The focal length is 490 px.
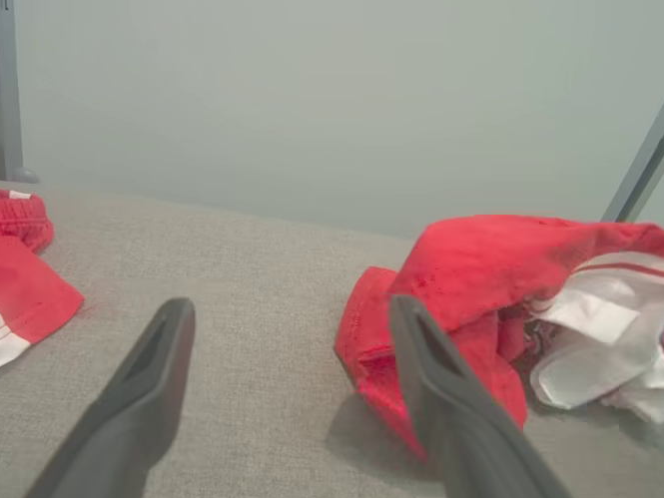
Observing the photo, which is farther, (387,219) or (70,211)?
(387,219)

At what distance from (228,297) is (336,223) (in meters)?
0.468

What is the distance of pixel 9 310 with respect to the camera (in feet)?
0.830

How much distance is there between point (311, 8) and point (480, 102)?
274 millimetres

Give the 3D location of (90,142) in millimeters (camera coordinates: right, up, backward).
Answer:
(-341, 150, -675)

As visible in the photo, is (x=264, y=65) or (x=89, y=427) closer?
(x=89, y=427)

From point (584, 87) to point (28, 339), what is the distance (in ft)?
2.496

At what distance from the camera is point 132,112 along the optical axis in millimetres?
660

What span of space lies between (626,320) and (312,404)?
182mm

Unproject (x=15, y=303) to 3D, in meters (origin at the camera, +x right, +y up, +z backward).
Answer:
(-0.172, -0.030, -0.258)

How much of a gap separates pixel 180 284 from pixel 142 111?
41.9 cm

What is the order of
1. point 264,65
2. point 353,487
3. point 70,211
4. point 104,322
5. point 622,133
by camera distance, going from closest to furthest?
point 353,487, point 104,322, point 70,211, point 264,65, point 622,133

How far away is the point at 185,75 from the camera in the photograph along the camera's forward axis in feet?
2.108

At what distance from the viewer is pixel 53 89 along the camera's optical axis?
0.631 metres

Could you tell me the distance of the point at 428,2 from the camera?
0.640 meters

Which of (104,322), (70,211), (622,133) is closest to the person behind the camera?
(104,322)

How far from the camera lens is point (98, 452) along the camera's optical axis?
6.7cm

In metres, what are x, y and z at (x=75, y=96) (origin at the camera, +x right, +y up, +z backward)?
(-0.345, 0.205, -0.639)

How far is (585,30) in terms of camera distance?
0.687 meters

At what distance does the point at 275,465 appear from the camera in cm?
23.3

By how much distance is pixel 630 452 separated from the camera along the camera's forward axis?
29.7 centimetres

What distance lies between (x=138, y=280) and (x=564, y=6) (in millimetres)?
651

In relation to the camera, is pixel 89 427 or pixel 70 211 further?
pixel 70 211
